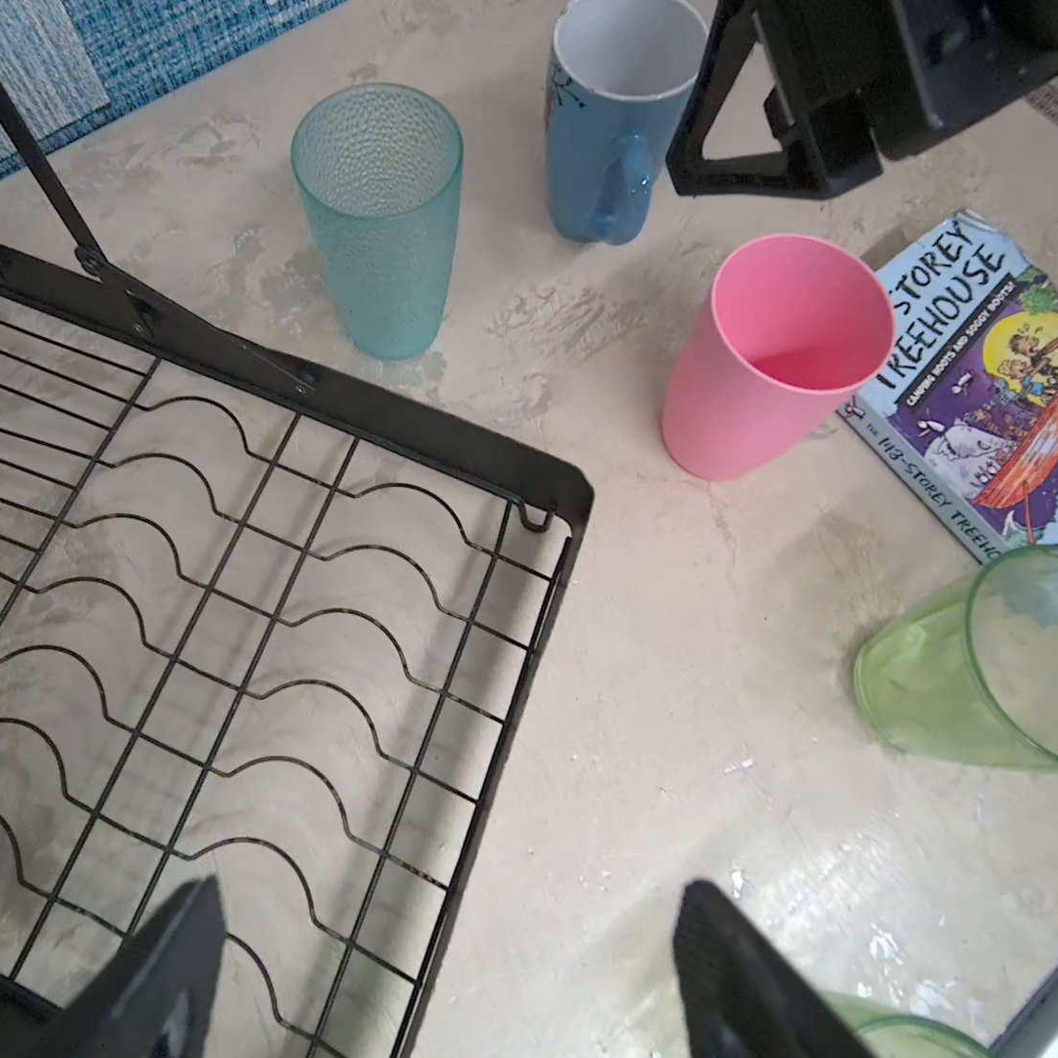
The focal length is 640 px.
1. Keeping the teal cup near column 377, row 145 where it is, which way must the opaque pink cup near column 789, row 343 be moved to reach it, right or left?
left
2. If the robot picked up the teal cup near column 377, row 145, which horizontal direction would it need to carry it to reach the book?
right
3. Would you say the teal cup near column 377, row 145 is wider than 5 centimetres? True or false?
true
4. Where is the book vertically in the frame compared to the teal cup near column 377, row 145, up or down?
down
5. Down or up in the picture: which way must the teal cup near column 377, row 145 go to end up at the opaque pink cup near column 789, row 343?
down
